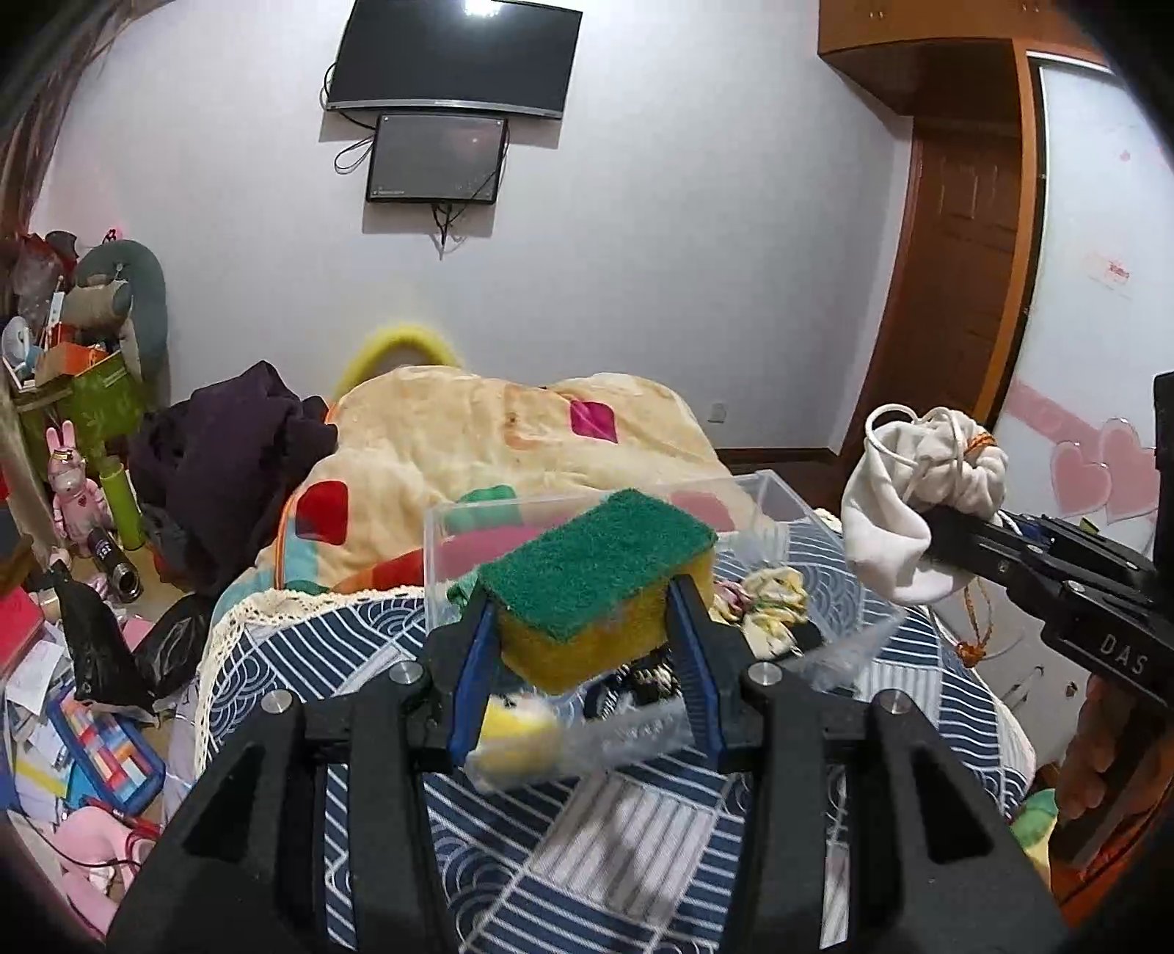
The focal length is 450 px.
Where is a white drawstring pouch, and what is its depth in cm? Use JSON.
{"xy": [915, 465], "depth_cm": 12.0}
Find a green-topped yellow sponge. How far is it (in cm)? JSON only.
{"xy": [580, 594], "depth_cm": 10.6}
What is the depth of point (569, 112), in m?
1.108
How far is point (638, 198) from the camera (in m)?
1.335
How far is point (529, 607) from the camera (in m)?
0.103
